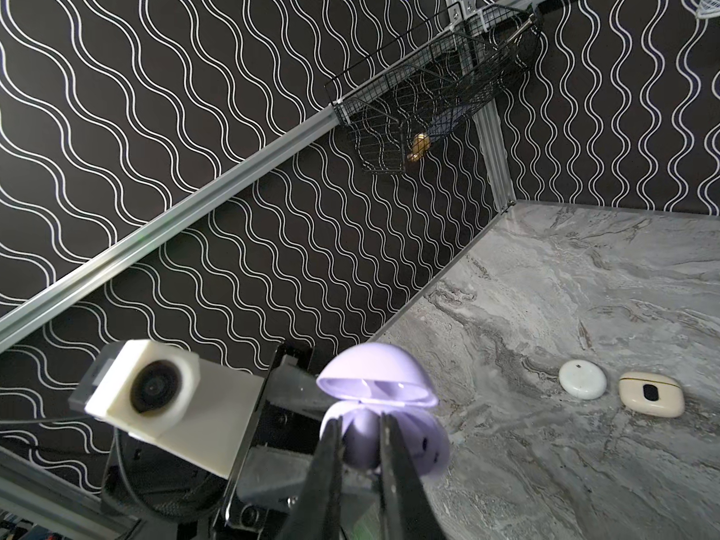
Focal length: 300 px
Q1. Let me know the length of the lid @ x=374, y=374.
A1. 3.9 centimetres

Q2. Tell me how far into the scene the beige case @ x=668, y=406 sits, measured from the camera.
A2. 32.5 centimetres

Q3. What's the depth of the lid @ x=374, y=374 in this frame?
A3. 10.6 centimetres

